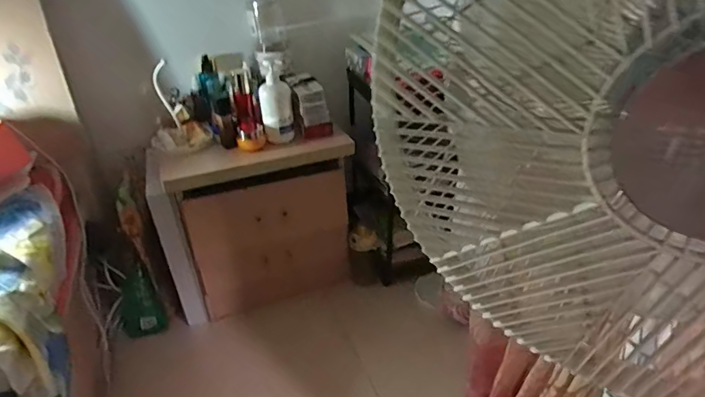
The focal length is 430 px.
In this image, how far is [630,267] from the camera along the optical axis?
0.779 feet

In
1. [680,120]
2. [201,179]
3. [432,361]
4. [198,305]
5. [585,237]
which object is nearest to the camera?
[680,120]

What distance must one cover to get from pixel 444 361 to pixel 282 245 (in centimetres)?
60.1

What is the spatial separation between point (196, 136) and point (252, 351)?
2.169ft

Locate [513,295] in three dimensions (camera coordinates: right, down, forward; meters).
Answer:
(0.109, 0.065, 0.293)

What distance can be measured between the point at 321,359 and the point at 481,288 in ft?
3.81

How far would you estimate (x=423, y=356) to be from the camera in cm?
132.5

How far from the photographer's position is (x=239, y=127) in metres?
1.05

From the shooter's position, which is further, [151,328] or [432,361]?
[432,361]

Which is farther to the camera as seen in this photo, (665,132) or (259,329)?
(259,329)

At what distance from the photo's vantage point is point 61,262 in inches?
31.08

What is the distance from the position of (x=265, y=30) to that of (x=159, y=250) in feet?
2.07

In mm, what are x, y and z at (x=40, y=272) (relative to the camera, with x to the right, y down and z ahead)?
(-519, 123, 724)

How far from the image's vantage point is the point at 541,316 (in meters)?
0.29

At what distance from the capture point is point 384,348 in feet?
4.44

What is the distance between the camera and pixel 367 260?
50.69 inches

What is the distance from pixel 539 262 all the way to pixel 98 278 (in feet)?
3.58

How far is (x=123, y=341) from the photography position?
1132 millimetres

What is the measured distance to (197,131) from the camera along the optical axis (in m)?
1.07

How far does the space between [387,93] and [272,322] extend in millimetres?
1154

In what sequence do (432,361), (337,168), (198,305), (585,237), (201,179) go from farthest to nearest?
(432,361)
(198,305)
(337,168)
(201,179)
(585,237)

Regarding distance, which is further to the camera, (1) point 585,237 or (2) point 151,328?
(2) point 151,328

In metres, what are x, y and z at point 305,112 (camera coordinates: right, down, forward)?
(-0.113, -0.204, 1.035)
